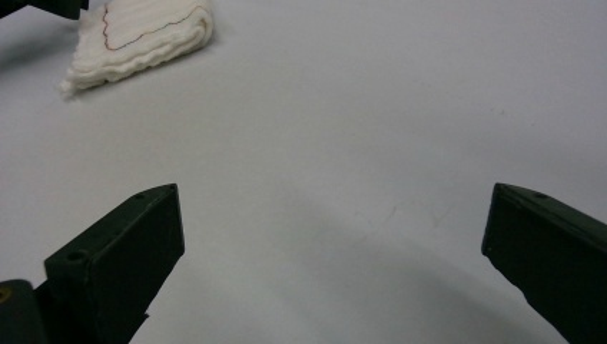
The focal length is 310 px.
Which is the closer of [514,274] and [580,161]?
[514,274]

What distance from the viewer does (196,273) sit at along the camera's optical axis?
5.71 inches

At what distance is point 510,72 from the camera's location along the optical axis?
17.6 centimetres

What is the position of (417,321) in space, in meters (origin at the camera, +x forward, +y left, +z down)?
(0.114, -0.042, 0.055)

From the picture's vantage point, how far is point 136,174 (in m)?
0.194

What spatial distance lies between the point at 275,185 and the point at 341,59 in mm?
109

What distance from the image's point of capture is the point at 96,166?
0.207 m

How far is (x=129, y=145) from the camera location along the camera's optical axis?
0.213 metres

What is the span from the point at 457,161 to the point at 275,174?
0.301 feet

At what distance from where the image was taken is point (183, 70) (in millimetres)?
255

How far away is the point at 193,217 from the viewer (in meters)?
0.165

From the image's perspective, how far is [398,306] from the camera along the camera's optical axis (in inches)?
4.66

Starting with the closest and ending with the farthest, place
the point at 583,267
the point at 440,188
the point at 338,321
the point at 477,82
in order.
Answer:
1. the point at 583,267
2. the point at 338,321
3. the point at 440,188
4. the point at 477,82

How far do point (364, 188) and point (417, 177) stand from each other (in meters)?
0.026

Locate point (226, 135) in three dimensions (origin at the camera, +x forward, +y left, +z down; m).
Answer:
(0.197, 0.048, -0.023)

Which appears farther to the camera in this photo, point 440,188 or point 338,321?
point 440,188

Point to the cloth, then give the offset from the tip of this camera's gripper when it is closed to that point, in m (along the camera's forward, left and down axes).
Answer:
(135, 35), offset (0.169, 0.161, -0.131)

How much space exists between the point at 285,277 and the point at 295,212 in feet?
0.103
